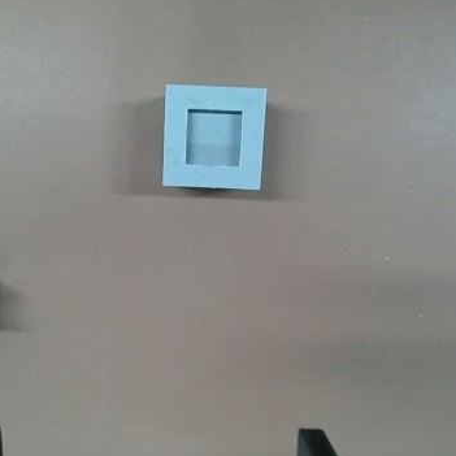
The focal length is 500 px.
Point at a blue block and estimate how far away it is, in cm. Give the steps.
Position in the image: (215, 124)
Edges: (212, 188), (216, 87)
Size in pixels = sqrt((216 - 212)^2 + (188 - 87)^2) = 101 px
Physical size ≈ 8.9 cm
Distance from the camera = focal length * physical size / size in pixels = 500 * 8.9 / 101 = 44.1 cm
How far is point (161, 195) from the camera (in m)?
0.54
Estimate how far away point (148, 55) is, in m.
0.51
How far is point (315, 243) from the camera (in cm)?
54.7
